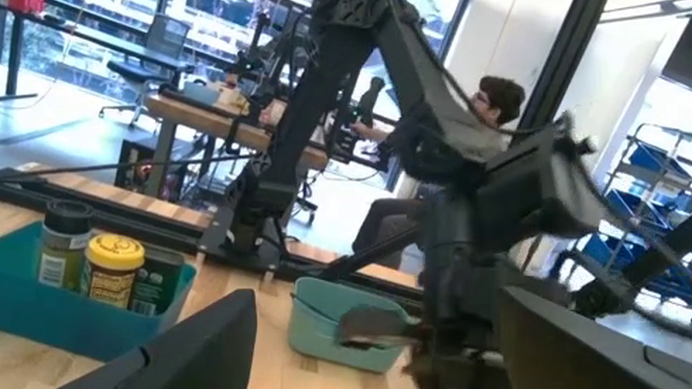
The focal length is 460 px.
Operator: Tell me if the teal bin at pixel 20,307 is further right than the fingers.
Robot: No.
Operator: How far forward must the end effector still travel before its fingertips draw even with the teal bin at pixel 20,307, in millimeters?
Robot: 267 mm.
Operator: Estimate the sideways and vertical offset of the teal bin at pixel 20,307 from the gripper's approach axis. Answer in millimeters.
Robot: Left: 305 mm, then down: 153 mm.
